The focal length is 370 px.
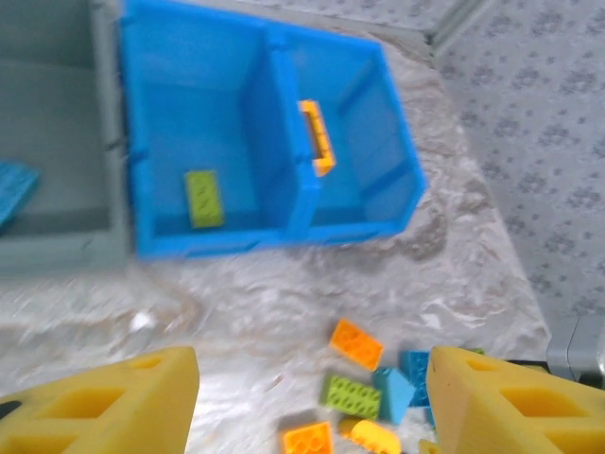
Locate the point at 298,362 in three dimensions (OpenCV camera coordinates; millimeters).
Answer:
(-10, 148, 406)

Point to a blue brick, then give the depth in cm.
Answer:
(14, 189), 32.5 cm

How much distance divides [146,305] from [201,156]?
179mm

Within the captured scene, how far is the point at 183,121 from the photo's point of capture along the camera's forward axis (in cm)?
43.9

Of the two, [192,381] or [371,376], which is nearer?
[192,381]

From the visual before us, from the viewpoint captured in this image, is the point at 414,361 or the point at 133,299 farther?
the point at 414,361

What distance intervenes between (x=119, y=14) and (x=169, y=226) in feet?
0.66

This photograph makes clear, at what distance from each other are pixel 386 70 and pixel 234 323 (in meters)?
0.35

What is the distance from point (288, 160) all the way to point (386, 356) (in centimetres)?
26.7

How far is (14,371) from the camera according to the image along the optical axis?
30.2cm

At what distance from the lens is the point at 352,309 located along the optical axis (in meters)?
0.46

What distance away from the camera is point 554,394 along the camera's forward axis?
0.07 meters

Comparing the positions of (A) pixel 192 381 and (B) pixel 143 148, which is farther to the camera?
(B) pixel 143 148

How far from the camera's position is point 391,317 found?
478 mm

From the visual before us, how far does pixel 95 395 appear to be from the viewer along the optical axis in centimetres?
7.1

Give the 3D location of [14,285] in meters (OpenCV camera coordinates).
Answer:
(-0.256, 0.051, 0.321)

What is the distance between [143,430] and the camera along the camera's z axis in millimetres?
66

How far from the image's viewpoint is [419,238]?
54.4 centimetres
